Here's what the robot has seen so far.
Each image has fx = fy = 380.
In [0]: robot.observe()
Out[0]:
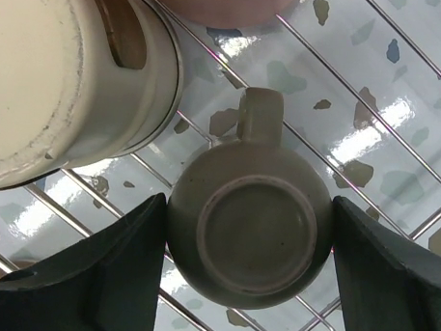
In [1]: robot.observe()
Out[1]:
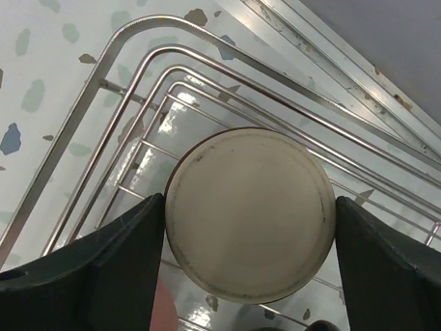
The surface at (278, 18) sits 25 cm from the camera.
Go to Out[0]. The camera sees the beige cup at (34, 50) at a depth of 9 cm.
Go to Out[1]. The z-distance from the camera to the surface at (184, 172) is 14 cm.
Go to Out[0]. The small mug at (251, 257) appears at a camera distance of 11 cm.
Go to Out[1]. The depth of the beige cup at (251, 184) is 14 cm.
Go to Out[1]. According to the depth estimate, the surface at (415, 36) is 22 cm from the camera.
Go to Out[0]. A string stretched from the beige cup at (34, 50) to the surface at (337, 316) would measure 21 cm.
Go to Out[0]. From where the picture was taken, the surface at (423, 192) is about 19 cm away.
